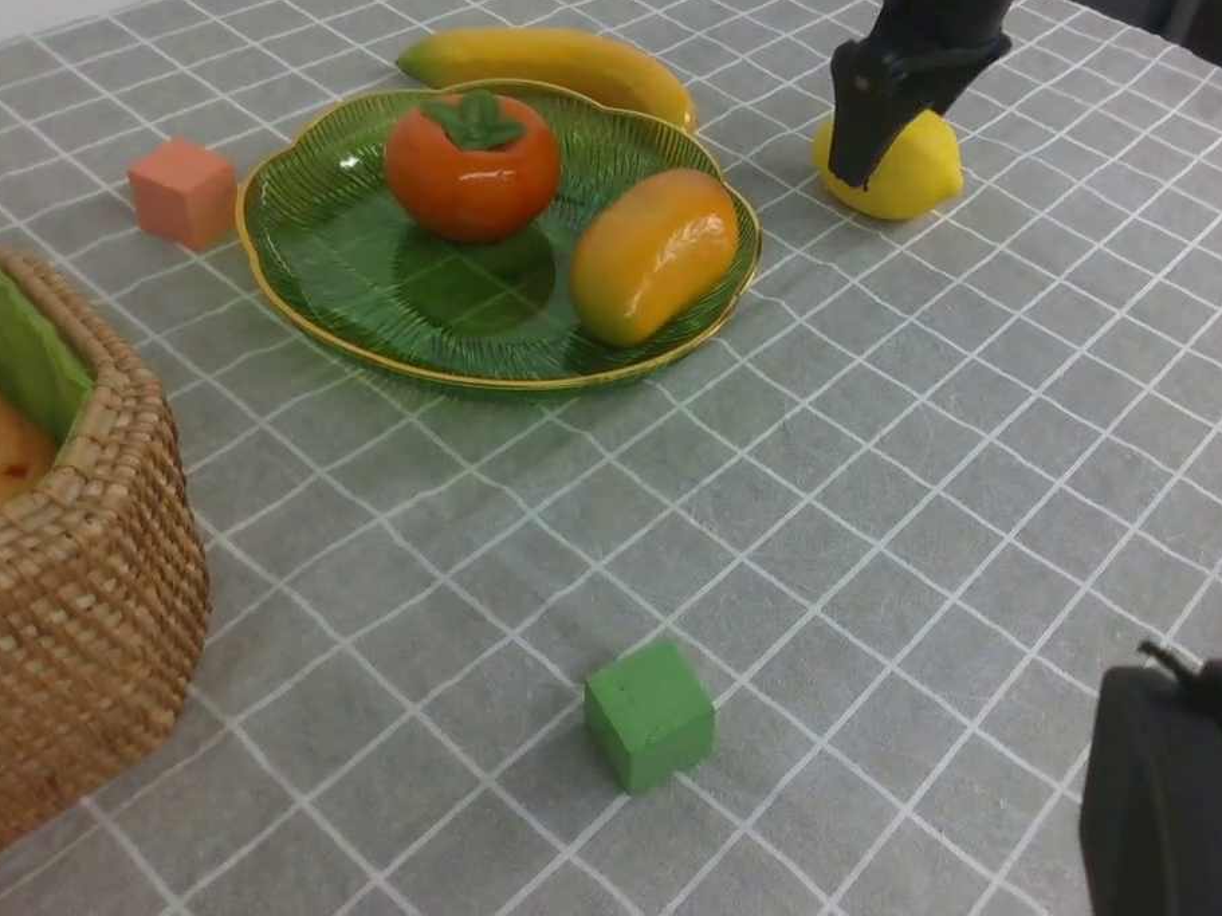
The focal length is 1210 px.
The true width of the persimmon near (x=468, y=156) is 0.085 m.
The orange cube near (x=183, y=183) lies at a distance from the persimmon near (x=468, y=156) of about 0.137 m.
